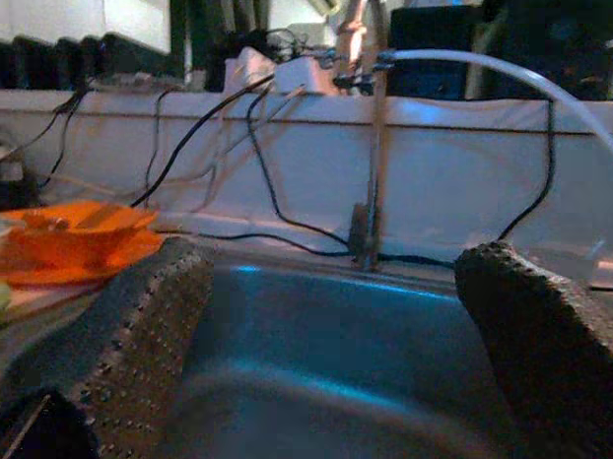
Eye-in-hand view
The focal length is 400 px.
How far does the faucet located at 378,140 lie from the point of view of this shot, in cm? 50.9
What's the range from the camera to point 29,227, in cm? 44.4
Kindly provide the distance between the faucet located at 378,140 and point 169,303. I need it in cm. 47.0
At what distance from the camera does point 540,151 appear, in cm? 48.5
